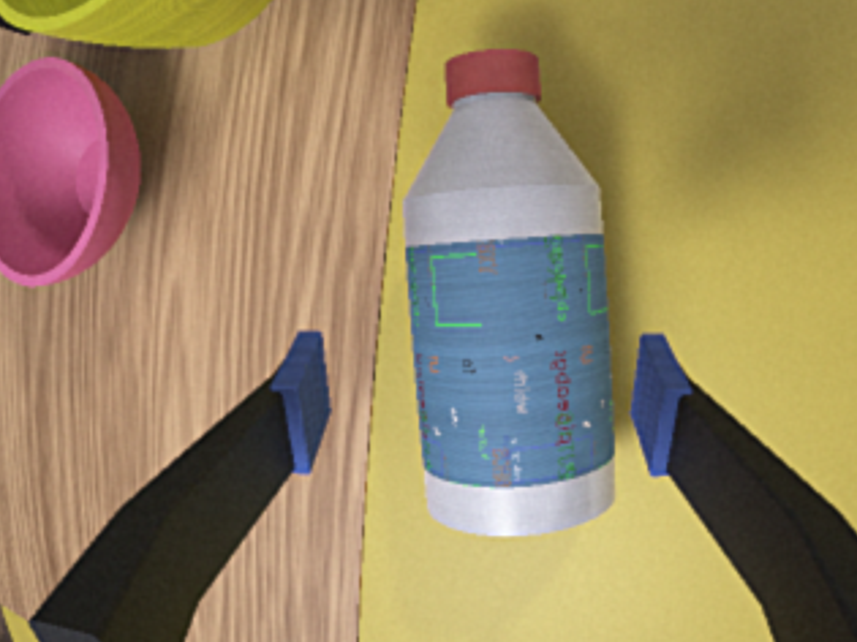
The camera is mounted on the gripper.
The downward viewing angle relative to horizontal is 71 degrees.
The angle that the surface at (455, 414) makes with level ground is 22 degrees.
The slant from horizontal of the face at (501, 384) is 6 degrees.
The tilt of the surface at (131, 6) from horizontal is 87 degrees.
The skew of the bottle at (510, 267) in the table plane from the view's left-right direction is 86 degrees.
